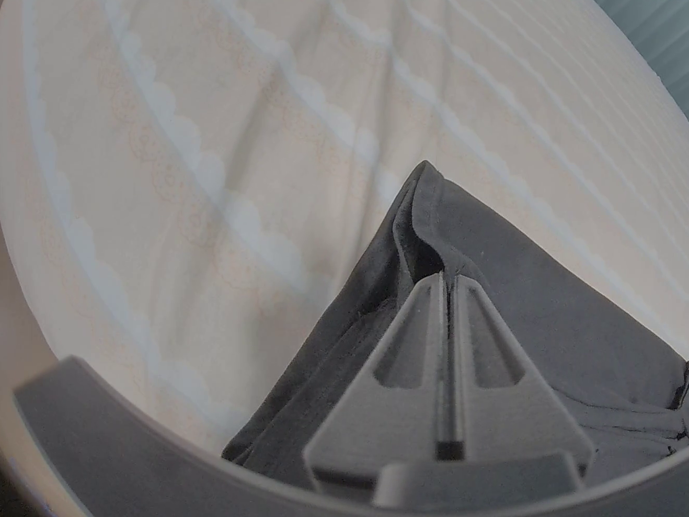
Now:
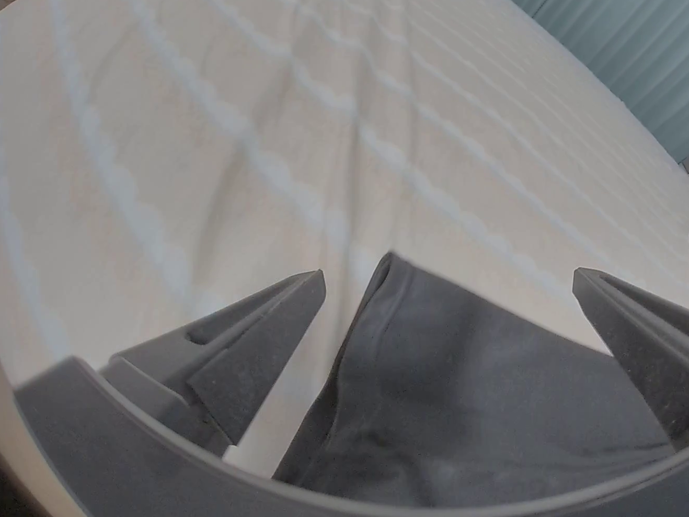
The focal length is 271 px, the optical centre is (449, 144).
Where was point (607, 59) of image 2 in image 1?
[647, 31]
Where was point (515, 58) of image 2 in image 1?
[551, 16]
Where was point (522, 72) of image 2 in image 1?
[558, 30]
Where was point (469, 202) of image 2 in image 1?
[494, 143]
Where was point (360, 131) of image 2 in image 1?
[394, 64]
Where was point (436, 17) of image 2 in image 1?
out of view
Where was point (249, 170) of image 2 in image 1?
[285, 90]
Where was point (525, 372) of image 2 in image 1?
[531, 313]
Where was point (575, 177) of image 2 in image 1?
[601, 138]
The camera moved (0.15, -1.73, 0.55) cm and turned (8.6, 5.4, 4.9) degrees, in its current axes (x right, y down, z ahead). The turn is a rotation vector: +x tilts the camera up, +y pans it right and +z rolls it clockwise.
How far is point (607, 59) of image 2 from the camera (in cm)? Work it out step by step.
In image 1: (647, 31)
Lens distortion: too large to triangulate
Estimated depth ≈ 131.8 cm
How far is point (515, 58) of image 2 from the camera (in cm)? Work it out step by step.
In image 1: (551, 16)
Lens distortion: too large to triangulate
Estimated depth ≈ 53.8 cm
